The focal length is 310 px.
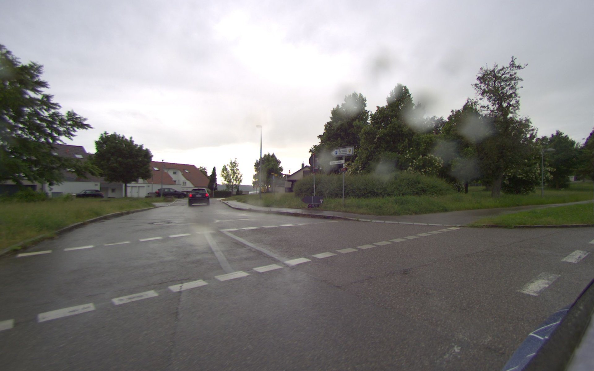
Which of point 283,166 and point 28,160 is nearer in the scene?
point 28,160

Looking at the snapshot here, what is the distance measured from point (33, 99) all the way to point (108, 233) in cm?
1417

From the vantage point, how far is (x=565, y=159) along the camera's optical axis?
1956 inches

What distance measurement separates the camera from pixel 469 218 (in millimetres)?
12029

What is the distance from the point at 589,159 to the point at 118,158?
68.2 meters

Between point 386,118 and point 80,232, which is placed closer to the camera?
point 80,232

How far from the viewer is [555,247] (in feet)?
23.7

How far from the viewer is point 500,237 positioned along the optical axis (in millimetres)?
8322

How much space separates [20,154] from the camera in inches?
689

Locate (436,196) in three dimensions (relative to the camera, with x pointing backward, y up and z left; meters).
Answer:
(-16.15, -0.73, -7.58)

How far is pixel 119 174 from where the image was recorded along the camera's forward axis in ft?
119

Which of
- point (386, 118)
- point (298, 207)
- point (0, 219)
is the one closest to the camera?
point (0, 219)

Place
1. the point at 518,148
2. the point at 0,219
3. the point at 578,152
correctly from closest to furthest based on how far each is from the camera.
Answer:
the point at 0,219 → the point at 518,148 → the point at 578,152

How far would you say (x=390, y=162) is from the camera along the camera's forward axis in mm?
23998

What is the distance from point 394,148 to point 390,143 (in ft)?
1.76

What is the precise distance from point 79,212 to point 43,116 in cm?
1004

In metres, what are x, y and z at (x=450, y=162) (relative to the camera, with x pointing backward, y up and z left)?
(-32.52, 1.95, -16.68)

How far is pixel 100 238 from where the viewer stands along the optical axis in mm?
7040

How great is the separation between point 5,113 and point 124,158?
71.8 ft

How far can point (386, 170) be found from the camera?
2356 centimetres

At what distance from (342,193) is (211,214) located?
8.19 m

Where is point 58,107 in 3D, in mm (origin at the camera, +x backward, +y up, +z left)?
(-17263, 4058, 13182)

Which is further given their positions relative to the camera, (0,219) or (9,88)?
(9,88)
